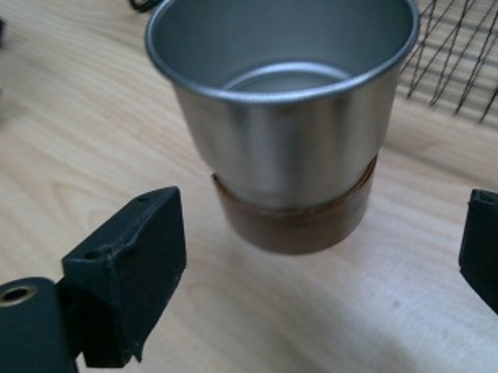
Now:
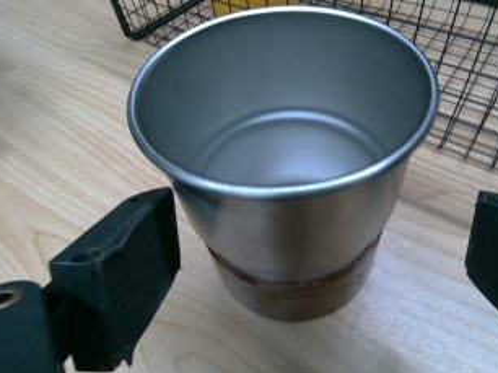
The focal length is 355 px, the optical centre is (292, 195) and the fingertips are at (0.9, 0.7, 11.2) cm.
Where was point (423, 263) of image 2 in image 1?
[415, 204]
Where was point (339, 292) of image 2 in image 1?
[336, 222]
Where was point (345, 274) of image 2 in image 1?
[341, 203]
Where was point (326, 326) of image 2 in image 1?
[325, 260]
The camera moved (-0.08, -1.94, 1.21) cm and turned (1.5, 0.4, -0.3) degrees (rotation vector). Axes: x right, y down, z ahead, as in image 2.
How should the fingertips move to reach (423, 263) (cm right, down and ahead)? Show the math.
In image 1: (415, 204)
Lens distortion: small
With the camera's turn undone = (415, 204) rotated by (-1.5, -0.4, 0.3) degrees = (412, 214)
Parallax in y = 214 - 263 = -49 px
Pixels from centre = 214 - 195 = 19 px
Depth = (focal length × move down - pixels from centre × move ahead) / parallax = (355 × (-1.94) - 19 × 1.21) / (-49) = (-688.7 - 22.99) / (-49) = -711.69 / (-49) = 14.5 cm
Right of the camera = (x - centre x) × depth / focal length = (423 - 292) × 14.5 / 355 = 5.4 cm
Down from the camera = (y - centre y) × depth / focal length = (263 - 195) × 14.5 / 355 = 2.8 cm
Offset = (right, down, depth) - fingertips = (5.4, 2.8, 14.5) - (0.9, 0.7, 11.2) = (4.5, 2.1, 3.3) cm
Between the fingers? no
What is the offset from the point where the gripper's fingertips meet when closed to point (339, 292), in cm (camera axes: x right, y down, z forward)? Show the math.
In image 1: (336, 222)
Lens distortion: small
With the camera's turn undone = (336, 222) rotated by (-1.5, -0.4, 0.3) degrees = (333, 232)
Parallax in y = 232 - 292 = -60 px
Pixels from centre = 232 - 195 = 37 px
Depth = (focal length × move down - pixels from centre × move ahead) / parallax = (355 × (-1.94) - 37 × 1.21) / (-60) = (-688.7 - 44.77) / (-60) = -733.47 / (-60) = 12.2 cm
Right of the camera = (x - centre x) × depth / focal length = (339 - 292) × 12.2 / 355 = 1.6 cm
Down from the camera = (y - centre y) × depth / focal length = (292 - 195) × 12.2 / 355 = 3.3 cm
Offset = (right, down, depth) - fingertips = (1.6, 3.3, 12.2) - (0.9, 0.7, 11.2) = (0.7, 2.6, 1.0) cm
Between the fingers? no
